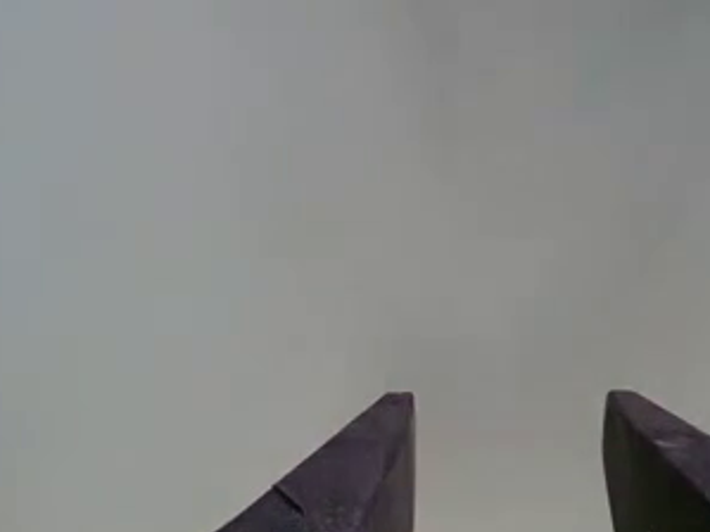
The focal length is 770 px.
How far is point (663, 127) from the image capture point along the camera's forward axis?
0.705 ft

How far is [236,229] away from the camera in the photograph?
0.791ft

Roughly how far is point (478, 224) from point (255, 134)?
7.2 centimetres

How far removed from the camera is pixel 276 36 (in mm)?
240

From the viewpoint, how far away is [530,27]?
0.735 ft

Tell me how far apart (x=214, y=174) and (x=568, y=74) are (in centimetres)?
10.9

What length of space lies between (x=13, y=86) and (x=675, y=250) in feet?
0.680

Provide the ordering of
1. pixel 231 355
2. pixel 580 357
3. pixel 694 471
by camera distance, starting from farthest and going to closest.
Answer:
pixel 231 355
pixel 580 357
pixel 694 471

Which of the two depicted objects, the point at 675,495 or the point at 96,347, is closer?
the point at 675,495

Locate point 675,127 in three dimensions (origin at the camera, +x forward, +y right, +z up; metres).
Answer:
(0.214, 0.092, 0.040)

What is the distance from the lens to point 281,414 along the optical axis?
0.237 meters

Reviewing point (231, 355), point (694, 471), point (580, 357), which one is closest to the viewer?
point (694, 471)

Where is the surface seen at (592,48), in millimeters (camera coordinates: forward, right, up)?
(220, 69, 63)

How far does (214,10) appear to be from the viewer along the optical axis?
244mm

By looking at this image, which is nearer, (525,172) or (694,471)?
(694,471)

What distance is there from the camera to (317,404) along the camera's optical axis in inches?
9.23

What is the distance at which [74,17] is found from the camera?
25.4cm

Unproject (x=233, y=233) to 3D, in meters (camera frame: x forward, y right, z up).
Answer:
(0.241, -0.035, 0.009)

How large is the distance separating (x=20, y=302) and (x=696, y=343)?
8.10 inches

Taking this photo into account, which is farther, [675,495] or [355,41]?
[355,41]

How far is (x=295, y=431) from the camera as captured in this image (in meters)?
0.236

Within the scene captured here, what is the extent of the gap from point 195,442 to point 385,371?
0.063 meters
